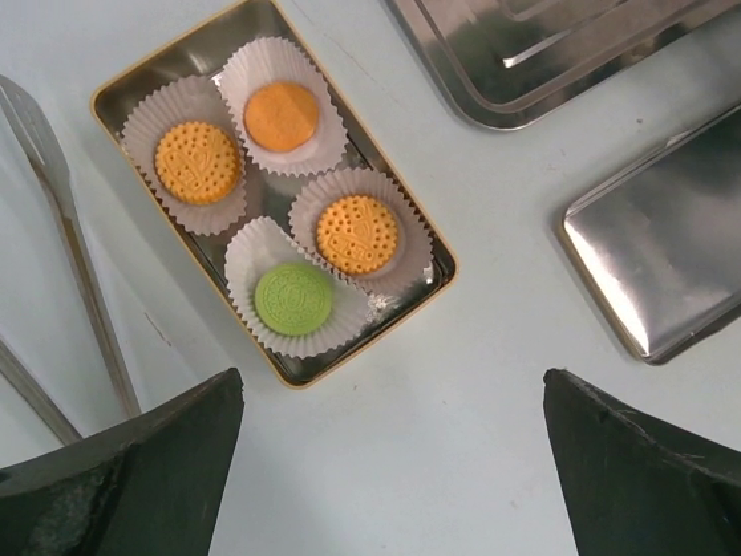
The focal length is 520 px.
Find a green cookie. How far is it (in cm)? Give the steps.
Location: (294, 295)
Edges: (254, 299), (332, 299)
Size in the image = 332 - 254 = 78 px
Physical size ~ 4.5 cm
Distance from the camera = focal length * physical size / size in the image = 520 * 4.5 / 78 = 30.0 cm
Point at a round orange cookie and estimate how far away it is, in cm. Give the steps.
Location: (356, 228)
Edges: (318, 234), (397, 234)
Size in the image = 397 - 318 = 79 px
Physical size ~ 4.7 cm
Distance from the camera = focal length * physical size / size in the image = 520 * 4.7 / 79 = 30.9 cm
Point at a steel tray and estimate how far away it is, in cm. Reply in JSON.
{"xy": [199, 52], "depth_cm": 28.6}
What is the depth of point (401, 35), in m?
0.33
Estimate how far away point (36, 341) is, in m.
0.30
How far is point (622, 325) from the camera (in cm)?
33.5
